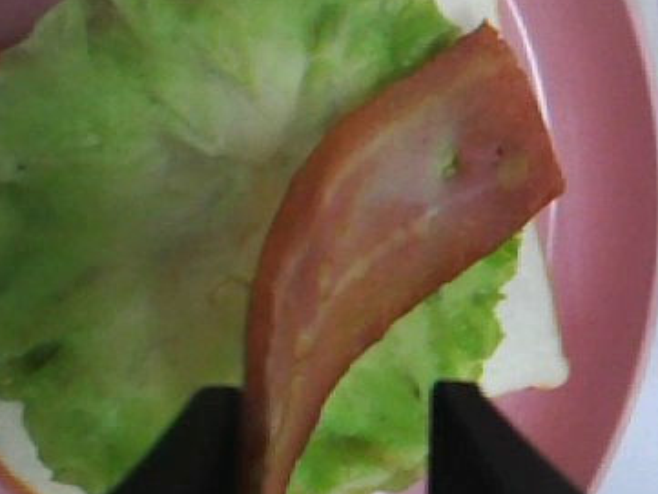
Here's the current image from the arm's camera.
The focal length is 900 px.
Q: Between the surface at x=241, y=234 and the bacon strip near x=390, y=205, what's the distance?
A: 2.8 cm
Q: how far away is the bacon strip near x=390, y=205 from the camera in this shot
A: 16.6 cm
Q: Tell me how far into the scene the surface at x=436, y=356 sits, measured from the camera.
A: 19.1 cm
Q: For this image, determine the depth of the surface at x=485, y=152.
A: 18.4 cm
